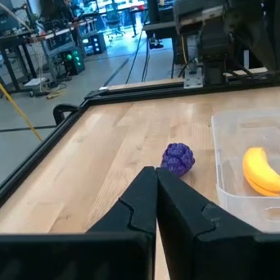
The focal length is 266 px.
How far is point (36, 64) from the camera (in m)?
4.129
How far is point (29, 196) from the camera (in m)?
0.430
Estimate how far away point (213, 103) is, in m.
0.623
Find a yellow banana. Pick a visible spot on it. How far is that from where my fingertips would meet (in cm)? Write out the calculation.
Where the fingertips would meet: at (157, 181), depth ≈ 11.0 cm
Yellow banana: at (265, 173), depth ≈ 32.6 cm
Forward = object depth − fingertip depth = 32.6 − 11.0 = 21.6 cm
Right of the fingertips ≈ 15.3 cm
Down from the fingertips ≈ 2.8 cm
Distance = √(forward² + right² + down²) = √(21.6² + 15.3² + 2.8²) = 26.6 cm
